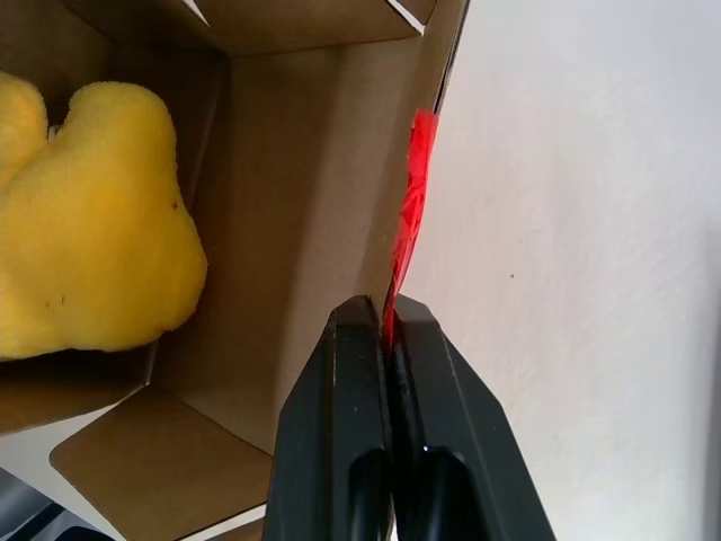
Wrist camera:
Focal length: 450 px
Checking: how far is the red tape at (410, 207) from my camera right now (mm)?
It's 77 mm away.
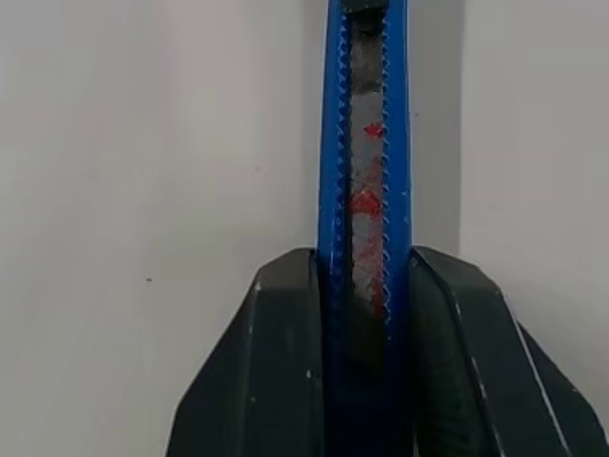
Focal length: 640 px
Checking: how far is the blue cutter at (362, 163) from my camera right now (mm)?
It's 98 mm away.
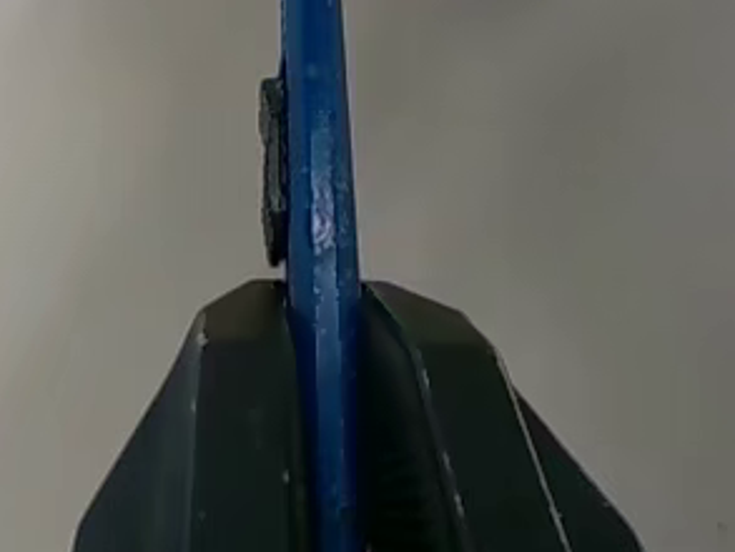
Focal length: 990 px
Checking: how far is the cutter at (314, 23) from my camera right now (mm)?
It's 100 mm away.
